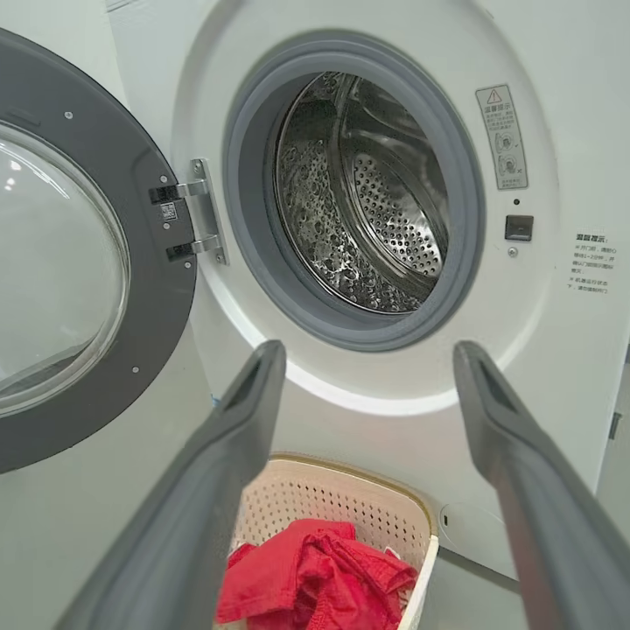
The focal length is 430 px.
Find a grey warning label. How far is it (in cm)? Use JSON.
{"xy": [494, 97], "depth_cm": 31.0}
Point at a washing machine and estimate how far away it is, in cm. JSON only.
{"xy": [346, 178], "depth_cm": 79.0}
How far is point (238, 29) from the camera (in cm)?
38.3
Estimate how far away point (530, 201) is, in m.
0.33
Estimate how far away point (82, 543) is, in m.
0.66
